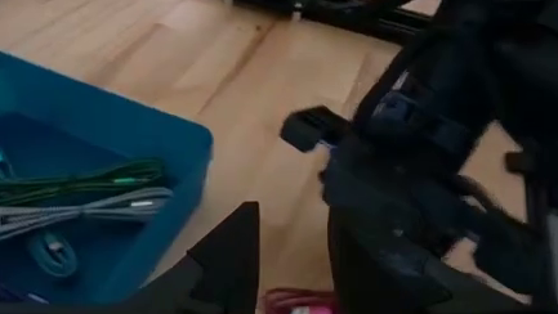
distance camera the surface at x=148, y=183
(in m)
Approximately 0.355 meters
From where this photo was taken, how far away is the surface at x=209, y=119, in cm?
Approximately 44.3 centimeters
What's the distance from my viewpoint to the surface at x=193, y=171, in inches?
Approximately 12.3 inches
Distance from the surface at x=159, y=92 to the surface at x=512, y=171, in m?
Approximately 0.386 meters
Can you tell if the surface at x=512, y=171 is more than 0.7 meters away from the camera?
No
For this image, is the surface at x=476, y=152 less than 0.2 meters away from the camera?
No
